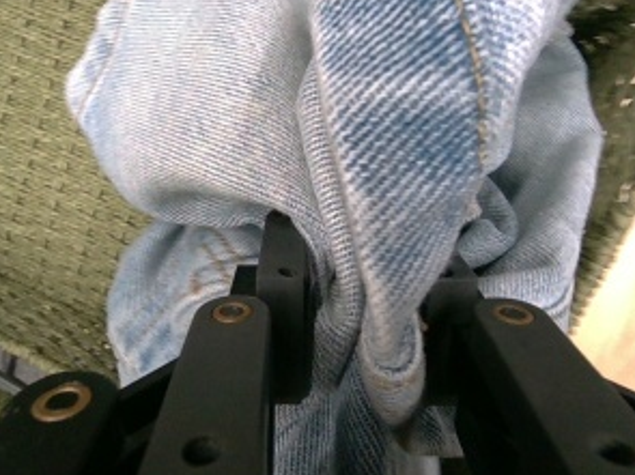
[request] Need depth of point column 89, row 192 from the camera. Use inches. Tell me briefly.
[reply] The distance between the lens and point column 89, row 192 is 11 in.
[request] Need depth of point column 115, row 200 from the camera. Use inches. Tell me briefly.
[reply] The distance between the lens and point column 115, row 200 is 11 in.
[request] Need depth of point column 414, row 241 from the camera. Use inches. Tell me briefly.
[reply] The distance between the lens and point column 414, row 241 is 3 in.
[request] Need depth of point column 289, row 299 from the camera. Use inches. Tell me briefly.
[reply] The distance between the lens and point column 289, row 299 is 3 in.
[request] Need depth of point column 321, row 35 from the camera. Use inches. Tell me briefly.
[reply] The distance between the lens and point column 321, row 35 is 3 in.
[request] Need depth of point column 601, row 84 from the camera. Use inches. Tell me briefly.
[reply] The distance between the lens and point column 601, row 84 is 8 in.
